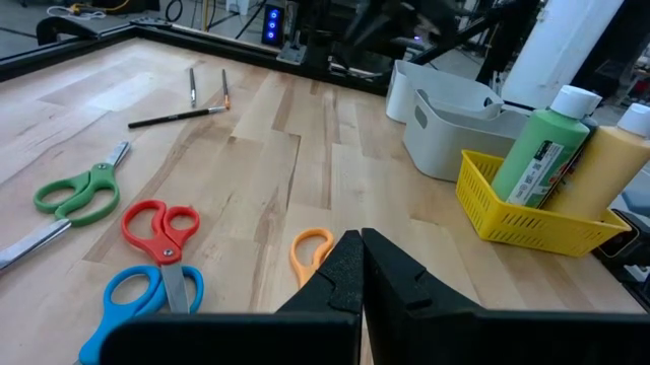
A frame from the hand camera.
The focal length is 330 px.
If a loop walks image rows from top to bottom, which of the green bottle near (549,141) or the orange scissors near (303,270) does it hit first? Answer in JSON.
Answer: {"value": "the green bottle"}
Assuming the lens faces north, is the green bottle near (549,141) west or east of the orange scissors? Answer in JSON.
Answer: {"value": "east"}
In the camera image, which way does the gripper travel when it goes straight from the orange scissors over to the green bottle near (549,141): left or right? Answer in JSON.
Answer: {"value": "right"}
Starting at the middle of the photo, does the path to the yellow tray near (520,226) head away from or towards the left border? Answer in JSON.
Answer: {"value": "away from"}
